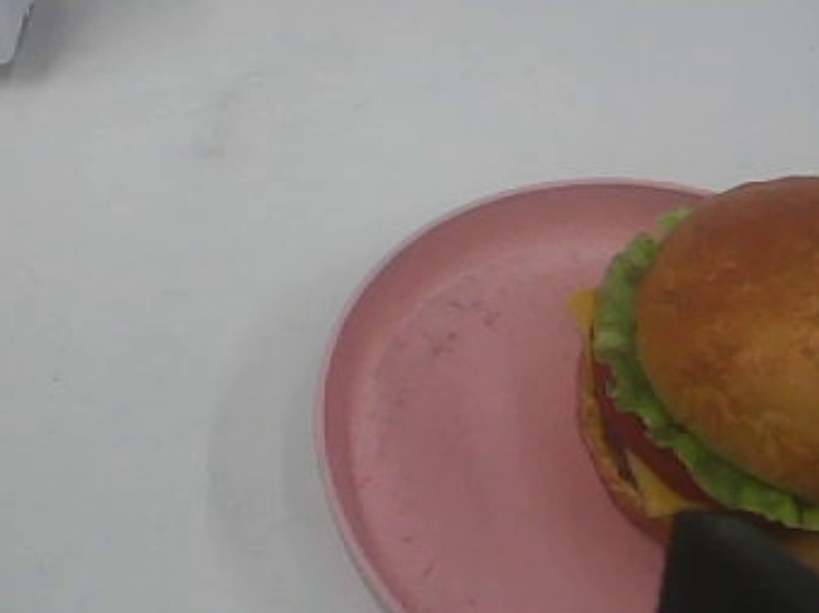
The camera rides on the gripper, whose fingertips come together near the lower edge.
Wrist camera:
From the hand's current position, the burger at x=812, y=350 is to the right.
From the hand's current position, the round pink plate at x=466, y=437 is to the right.
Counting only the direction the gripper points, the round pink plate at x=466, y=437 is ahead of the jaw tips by 25.1 cm.
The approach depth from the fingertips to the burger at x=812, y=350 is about 15.9 cm.
